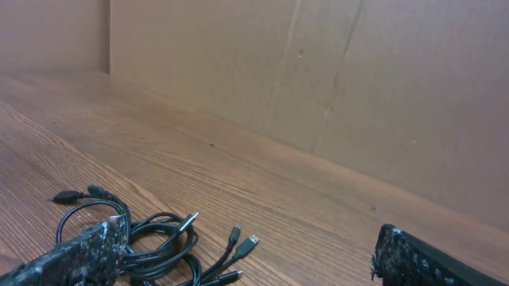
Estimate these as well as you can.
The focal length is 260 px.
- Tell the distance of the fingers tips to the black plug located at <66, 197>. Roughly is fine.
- around 36 cm
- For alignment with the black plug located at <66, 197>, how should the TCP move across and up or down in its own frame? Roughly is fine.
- 25 cm left; 14 cm down
